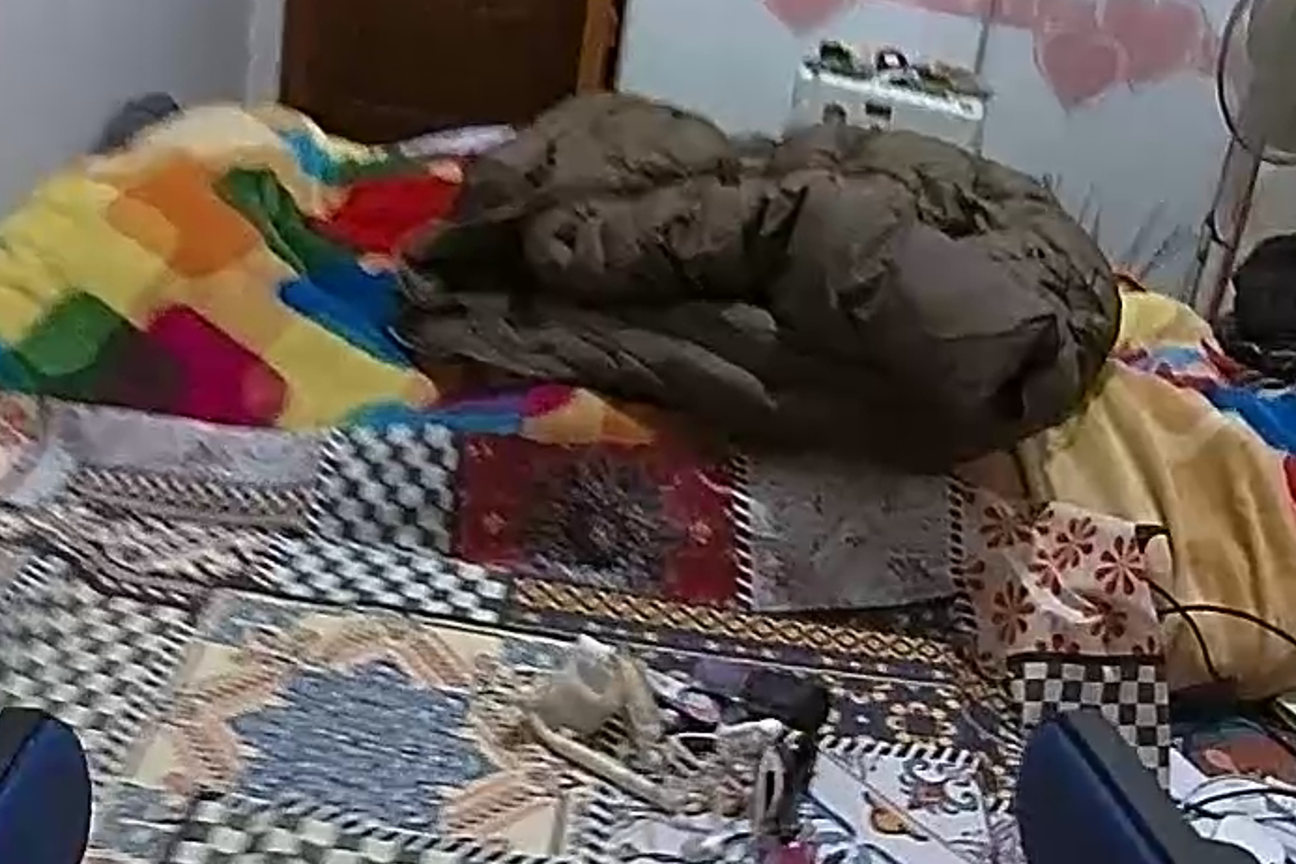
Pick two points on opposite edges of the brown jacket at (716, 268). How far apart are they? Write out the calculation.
True span: about 56.8 cm
Opposite edges: (445, 225), (1115, 333)
Apparent span = sqrt((1115 - 445)^2 + (333 - 225)^2) = 679 px
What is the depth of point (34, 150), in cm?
200.7
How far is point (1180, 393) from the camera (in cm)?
89.8
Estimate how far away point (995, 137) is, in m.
2.341
